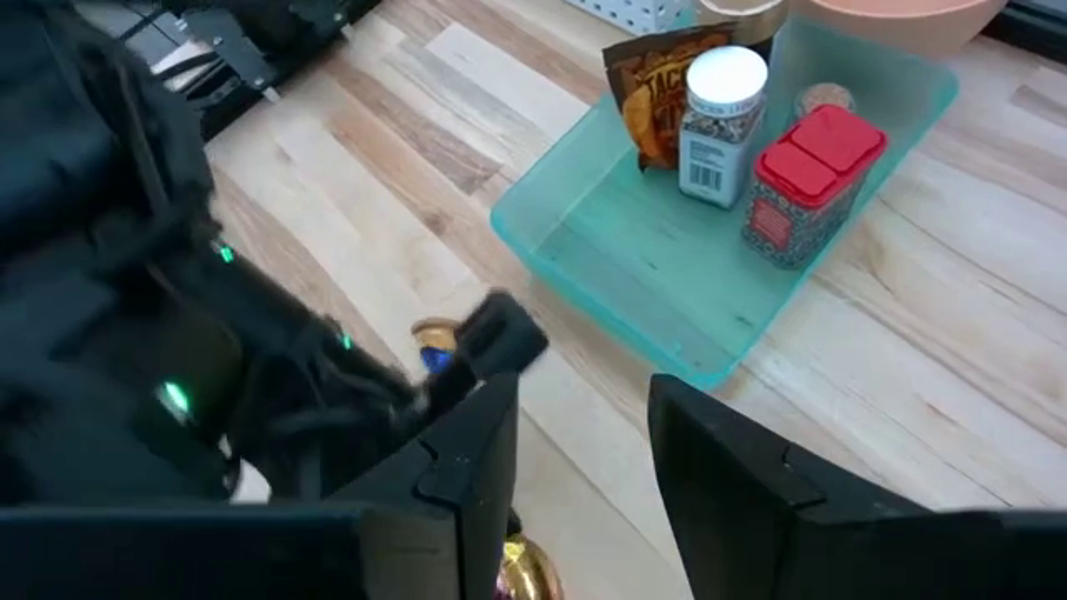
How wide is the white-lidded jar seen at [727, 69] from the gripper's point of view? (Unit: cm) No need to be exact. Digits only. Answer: 5
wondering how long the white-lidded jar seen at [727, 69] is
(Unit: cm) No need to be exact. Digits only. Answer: 10
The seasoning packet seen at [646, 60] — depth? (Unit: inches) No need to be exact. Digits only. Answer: 13
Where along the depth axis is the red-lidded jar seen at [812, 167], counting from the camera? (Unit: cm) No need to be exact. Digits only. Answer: 31
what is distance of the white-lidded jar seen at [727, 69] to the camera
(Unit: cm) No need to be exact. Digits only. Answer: 32
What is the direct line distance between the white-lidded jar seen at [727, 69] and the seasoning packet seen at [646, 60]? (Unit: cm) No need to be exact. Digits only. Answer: 5
